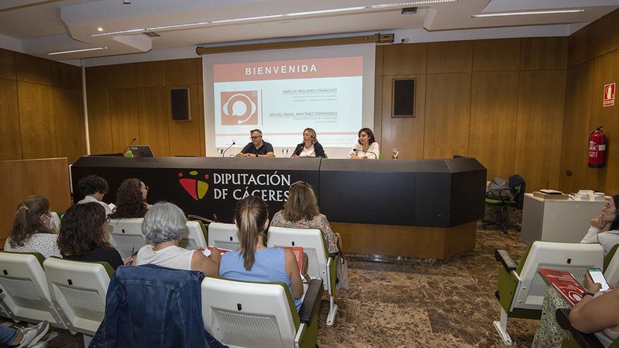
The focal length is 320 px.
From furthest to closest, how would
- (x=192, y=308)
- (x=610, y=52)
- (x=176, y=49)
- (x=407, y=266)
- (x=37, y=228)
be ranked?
1. (x=176, y=49)
2. (x=610, y=52)
3. (x=407, y=266)
4. (x=37, y=228)
5. (x=192, y=308)

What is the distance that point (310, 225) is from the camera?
8.01ft

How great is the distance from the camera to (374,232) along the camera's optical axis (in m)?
3.76

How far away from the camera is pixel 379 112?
20.2 feet

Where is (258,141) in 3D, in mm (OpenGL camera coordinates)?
(-785, 498, -4910)

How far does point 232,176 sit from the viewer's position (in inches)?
161

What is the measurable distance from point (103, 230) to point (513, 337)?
2917 millimetres

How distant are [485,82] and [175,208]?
586cm

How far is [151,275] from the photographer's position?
1.19 m

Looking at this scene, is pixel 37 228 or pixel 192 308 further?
pixel 37 228

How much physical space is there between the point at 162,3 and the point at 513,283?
541 cm

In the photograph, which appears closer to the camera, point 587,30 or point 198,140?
point 587,30

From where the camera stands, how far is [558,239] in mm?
4121

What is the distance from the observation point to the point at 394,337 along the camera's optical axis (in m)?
2.35

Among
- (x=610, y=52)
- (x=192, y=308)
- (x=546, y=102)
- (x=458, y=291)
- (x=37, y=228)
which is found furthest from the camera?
(x=546, y=102)

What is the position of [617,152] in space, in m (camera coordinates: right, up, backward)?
(3.99, 0.28, -4.13)

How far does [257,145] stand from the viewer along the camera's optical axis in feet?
16.2

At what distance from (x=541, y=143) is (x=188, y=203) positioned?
599cm

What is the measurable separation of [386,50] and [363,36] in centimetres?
52

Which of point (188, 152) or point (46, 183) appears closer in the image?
point (46, 183)

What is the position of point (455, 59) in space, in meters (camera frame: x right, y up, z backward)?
(2.65, 2.08, -5.79)

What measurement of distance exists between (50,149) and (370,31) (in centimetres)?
739

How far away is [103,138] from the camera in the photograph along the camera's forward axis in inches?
309
